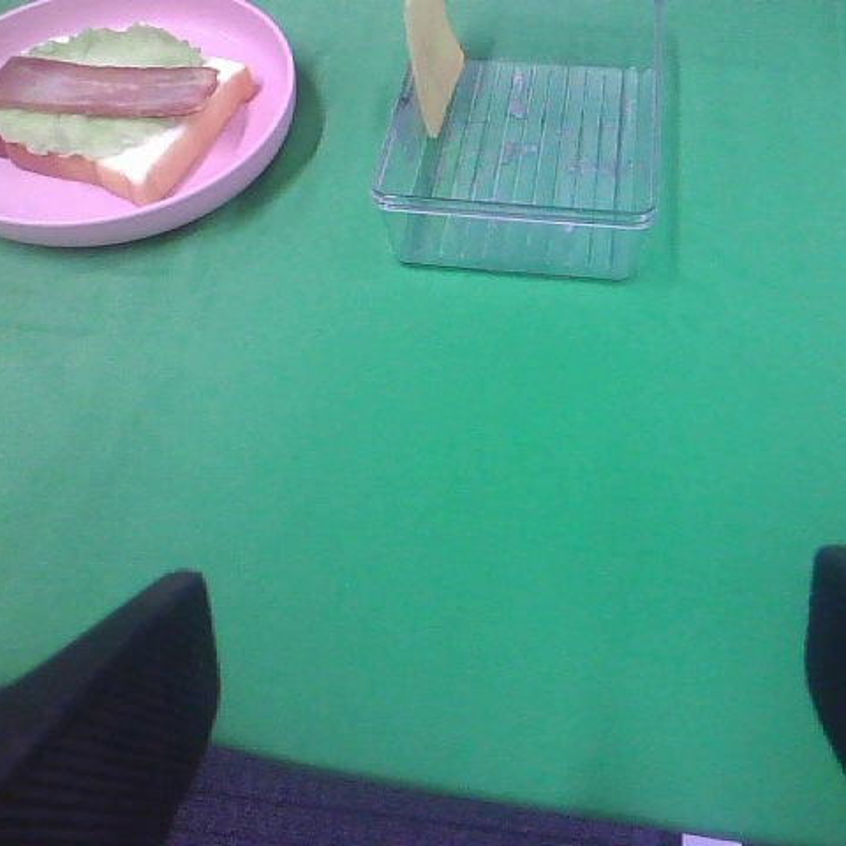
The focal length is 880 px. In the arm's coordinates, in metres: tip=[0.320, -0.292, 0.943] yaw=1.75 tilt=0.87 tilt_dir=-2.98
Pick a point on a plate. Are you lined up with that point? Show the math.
Plate: pixel (14, 203)
Spot straight below the gripper: (464, 779)
Offset right in the picture ~ -0.240 m
Offset up in the picture ~ 0.281 m
Picture right, in the arm's axes = (cos(yaw), sin(yaw)) = (cos(1.75), sin(1.75)) = (-0.178, 0.984)
Picture up, in the arm's axes = (-sin(yaw), cos(yaw)) = (-0.984, -0.178)
Move = offset right * picture right + offset up * picture up = -0.240 * (-0.178, 0.984) + 0.281 * (-0.984, -0.178) = (-0.234, -0.286) m
New position = tip + move = (0.320, -0.292) + (-0.234, -0.286) = (0.086, -0.578) m
Length of the move = sqrt((-0.234)**2 + (-0.286)**2) = 0.370 m
Lined up (within 0.02 m)? 0.370 >= 0.02, so no
